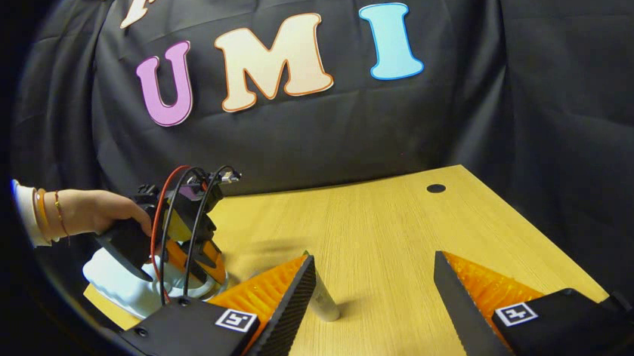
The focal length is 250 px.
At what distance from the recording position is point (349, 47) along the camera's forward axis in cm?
63.2

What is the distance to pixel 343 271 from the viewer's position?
1.436 feet

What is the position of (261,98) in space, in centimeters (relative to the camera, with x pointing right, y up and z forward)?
(-18.7, 27.6, 71.7)

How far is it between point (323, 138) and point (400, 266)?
1.617 feet

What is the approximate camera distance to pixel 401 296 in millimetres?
341

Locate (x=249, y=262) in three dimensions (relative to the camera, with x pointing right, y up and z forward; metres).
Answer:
(-0.165, -0.221, 0.521)

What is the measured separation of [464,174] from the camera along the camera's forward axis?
2.162 feet

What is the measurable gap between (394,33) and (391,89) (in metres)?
0.211

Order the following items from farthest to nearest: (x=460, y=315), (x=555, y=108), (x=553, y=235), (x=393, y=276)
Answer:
(x=553, y=235) > (x=555, y=108) > (x=393, y=276) > (x=460, y=315)

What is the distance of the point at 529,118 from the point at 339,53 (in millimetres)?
695

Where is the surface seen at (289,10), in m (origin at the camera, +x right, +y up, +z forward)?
(-0.130, 0.599, 0.602)

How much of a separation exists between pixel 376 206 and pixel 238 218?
423 millimetres

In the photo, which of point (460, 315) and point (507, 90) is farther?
point (507, 90)

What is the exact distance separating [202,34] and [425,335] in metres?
1.052

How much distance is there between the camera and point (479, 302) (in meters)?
0.077

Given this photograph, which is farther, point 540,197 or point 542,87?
point 540,197

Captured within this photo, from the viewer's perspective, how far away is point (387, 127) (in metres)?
0.712

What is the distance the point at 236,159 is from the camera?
0.807 m

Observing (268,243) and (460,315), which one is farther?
(268,243)

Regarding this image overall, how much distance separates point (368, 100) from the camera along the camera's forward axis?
687 mm

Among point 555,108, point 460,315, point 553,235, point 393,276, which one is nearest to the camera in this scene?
point 460,315

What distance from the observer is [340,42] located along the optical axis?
62.9cm

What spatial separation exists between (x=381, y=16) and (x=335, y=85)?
0.987 ft
